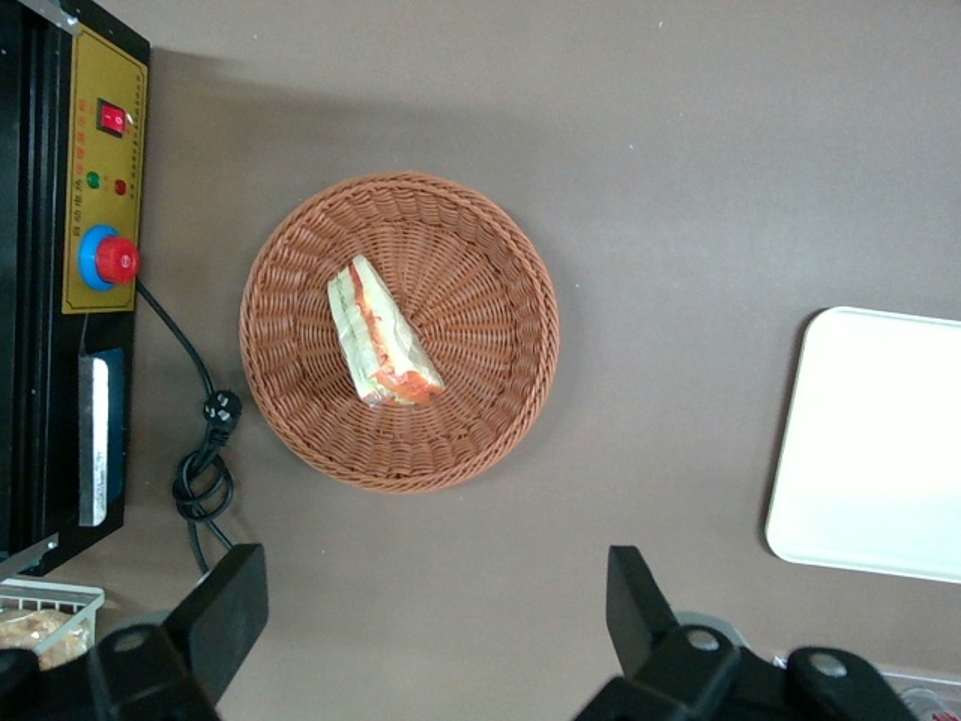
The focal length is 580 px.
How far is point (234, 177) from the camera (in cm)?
57.3
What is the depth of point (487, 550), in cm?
61.0
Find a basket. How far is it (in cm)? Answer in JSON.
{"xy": [496, 287], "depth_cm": 56.8}
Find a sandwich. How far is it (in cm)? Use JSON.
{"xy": [383, 335], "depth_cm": 48.3}
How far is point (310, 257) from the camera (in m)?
0.561
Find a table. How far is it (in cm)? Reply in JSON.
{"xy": [691, 181], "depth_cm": 56.4}
